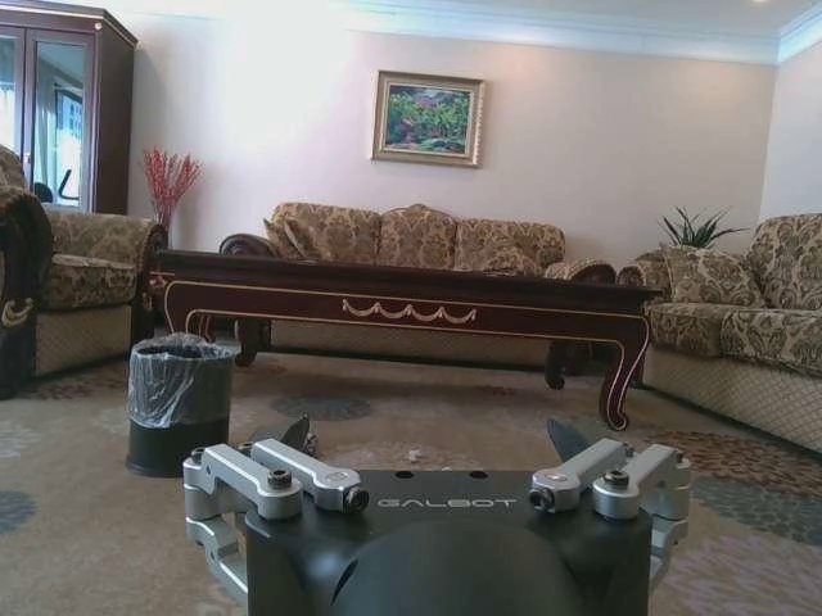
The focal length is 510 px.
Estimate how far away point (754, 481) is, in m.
1.323
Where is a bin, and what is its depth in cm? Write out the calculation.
Location: (177, 399)
Edge pixels: (127, 401), (230, 410)
Size in pixels = √((230 − 127)² + (410 − 401)²) = 103 px
True size ≈ 22.0 cm
Distance = focal length × true size / size in pixels = 510 × 22.0 / 103 = 108.9 cm
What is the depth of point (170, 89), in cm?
366.8
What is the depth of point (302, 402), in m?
1.815
